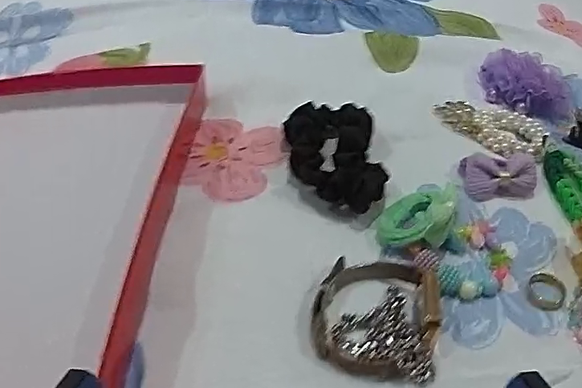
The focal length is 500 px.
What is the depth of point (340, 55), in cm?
37.7
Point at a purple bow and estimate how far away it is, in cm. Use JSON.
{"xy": [489, 177], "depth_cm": 28.7}
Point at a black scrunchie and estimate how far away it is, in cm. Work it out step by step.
Position in the image: (356, 185)
Edge pixels: (290, 171), (368, 148)
Apparent size = sqrt((368 - 290)^2 + (171 - 148)^2) = 81 px
Physical size ≈ 4.7 cm
Depth = focal length * physical size / apparent size = 500 * 4.7 / 81 = 29.0 cm
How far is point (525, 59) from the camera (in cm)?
37.3
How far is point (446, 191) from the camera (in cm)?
26.9
